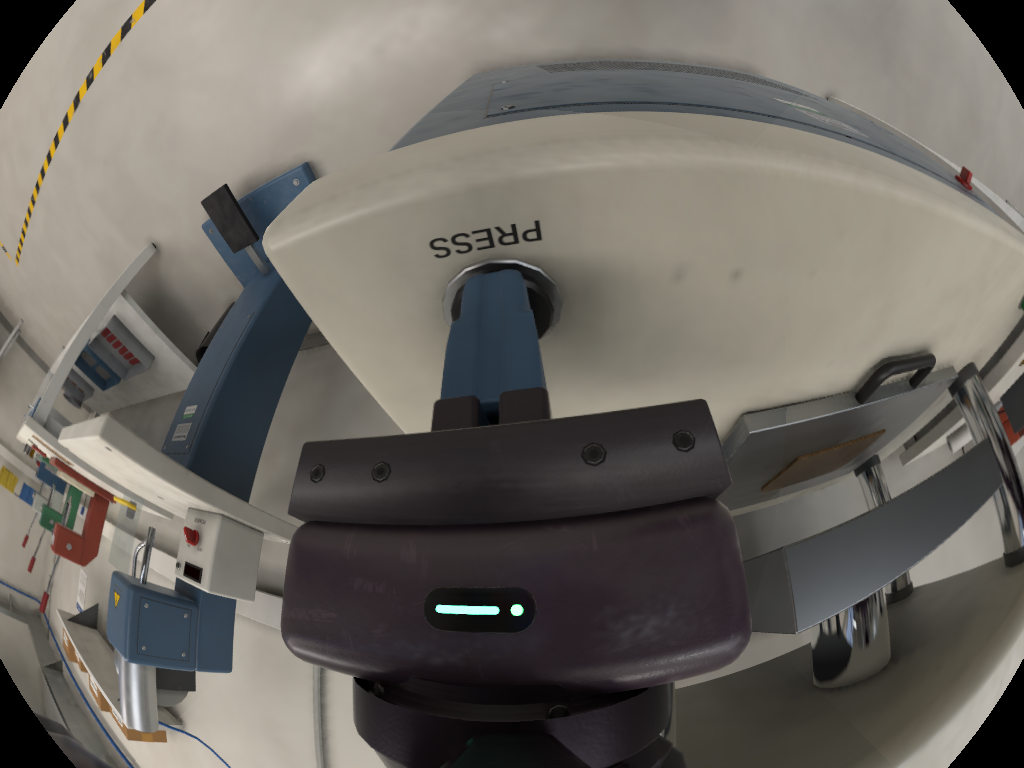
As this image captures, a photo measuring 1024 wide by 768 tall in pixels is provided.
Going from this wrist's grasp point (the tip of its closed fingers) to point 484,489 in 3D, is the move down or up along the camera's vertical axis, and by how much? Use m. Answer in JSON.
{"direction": "down", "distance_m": 0.046}

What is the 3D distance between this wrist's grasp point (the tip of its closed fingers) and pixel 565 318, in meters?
0.029

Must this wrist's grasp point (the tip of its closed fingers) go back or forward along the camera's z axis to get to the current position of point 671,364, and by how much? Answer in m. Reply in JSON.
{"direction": "forward", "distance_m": 0.040}

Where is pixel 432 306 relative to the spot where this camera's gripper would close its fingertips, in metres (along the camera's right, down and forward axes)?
(-0.028, -0.004, 0.007)

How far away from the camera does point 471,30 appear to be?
1.676 feet

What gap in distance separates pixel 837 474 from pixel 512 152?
610 mm

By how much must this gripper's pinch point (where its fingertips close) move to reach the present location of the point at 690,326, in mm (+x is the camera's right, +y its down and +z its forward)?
(86, 0, 17)

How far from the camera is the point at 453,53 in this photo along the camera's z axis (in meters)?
0.559

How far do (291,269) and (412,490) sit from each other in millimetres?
106

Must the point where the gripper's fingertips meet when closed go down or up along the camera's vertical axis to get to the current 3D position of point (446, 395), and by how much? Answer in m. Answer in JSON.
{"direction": "down", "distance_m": 0.030}

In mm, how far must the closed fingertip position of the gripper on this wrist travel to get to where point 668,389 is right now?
114

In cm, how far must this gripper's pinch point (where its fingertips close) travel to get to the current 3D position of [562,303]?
2.4

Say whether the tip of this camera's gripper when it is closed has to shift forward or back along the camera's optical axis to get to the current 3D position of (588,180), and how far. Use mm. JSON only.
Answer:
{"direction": "back", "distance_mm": 35}

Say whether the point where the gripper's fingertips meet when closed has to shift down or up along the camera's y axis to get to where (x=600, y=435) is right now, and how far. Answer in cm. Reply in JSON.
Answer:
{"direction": "down", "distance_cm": 3.7}

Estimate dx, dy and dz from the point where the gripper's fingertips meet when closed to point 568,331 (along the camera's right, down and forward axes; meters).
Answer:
(0.028, 0.004, 0.020)

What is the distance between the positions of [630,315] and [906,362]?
266mm

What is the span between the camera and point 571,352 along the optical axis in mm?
160

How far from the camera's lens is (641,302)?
5.31 inches

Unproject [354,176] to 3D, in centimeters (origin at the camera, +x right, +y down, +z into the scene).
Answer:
(-6.1, -8.0, 10.9)

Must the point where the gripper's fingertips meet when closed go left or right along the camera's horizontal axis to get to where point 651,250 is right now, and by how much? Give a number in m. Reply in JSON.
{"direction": "right", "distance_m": 0.054}
